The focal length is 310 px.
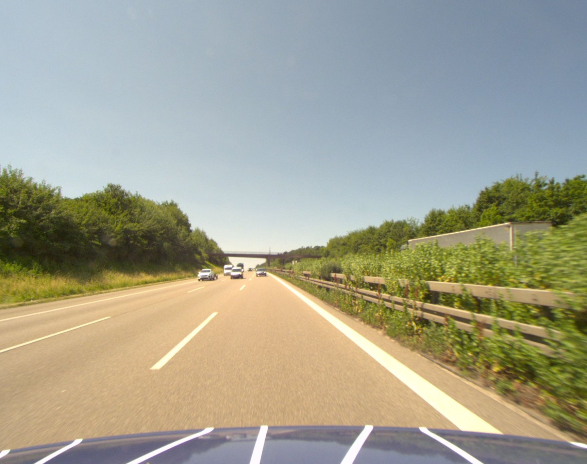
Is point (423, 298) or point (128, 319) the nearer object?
point (423, 298)

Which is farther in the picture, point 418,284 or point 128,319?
point 128,319

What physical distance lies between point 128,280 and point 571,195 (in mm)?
45358

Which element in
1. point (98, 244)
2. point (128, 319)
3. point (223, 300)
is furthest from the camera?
point (98, 244)

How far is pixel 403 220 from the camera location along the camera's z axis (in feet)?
237

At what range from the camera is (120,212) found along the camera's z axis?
4739 cm

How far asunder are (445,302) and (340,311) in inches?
204

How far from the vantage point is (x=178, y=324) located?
907cm

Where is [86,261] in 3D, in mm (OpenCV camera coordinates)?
(-23692, 3384, 32970)

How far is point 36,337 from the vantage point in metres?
7.53

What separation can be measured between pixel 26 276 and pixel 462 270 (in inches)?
1094

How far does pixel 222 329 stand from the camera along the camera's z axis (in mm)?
8176

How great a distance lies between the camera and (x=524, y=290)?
447cm

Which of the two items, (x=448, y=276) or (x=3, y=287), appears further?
(x=3, y=287)

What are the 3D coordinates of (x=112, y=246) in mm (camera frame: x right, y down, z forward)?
(-23759, 1924, 38225)

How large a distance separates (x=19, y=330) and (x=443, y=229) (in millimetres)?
53095

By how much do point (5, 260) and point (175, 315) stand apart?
20564 millimetres

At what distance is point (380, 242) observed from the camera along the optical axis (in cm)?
7549

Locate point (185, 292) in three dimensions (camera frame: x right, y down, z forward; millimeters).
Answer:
(-8082, 4519, 21948)

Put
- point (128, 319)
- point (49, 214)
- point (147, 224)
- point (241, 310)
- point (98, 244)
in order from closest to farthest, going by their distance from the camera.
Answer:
point (128, 319) < point (241, 310) < point (49, 214) < point (98, 244) < point (147, 224)

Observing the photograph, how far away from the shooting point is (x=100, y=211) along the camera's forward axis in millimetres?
38149

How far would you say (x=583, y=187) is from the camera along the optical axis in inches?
1245

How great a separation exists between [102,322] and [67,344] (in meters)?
3.09
